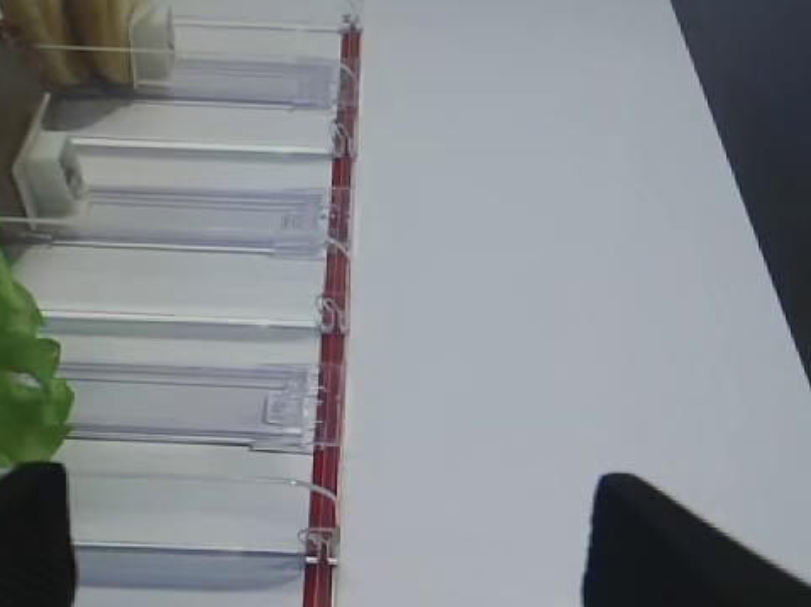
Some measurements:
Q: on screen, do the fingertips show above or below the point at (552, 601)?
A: Above.
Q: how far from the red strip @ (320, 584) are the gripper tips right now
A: Roughly 7 inches.
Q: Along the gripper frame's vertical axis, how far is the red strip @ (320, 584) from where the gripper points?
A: 5 inches down.
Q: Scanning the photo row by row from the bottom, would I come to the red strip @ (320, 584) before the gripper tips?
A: Yes.
